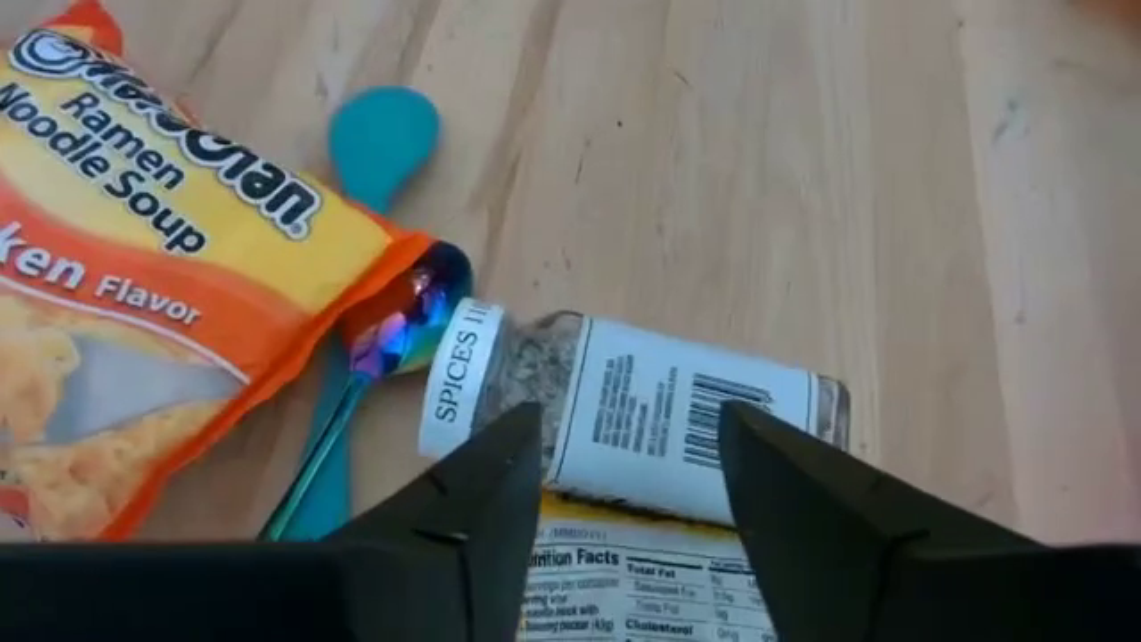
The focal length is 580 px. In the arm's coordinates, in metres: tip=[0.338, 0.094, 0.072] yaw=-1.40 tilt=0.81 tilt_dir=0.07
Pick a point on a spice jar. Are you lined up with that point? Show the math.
Spice jar: pixel (624, 414)
Spot straight below the gripper: (605, 453)
Gap right in the image ≈ 0.005 m
Gap up in the image ≈ 0.009 m
Image right, in the arm's axes = (cos(yaw), sin(yaw)) = (cos(-1.40), sin(-1.40)) = (0.170, -0.985)
Image up, in the arm's axes = (-sin(yaw), cos(yaw)) = (0.985, 0.170)
Move = gap right × image right + gap up × image up = 0.005 × (0.170, -0.985) + 0.009 × (0.985, 0.170) = (0.010, -0.003) m
New position = tip + move = (0.338, 0.094) + (0.010, -0.003) = (0.348, 0.091) m
Distance to move = √(0.010² + (-0.003)²) = 0.010 m
Lined up (within 0.02 m)? 0.010 < 0.02, so yes
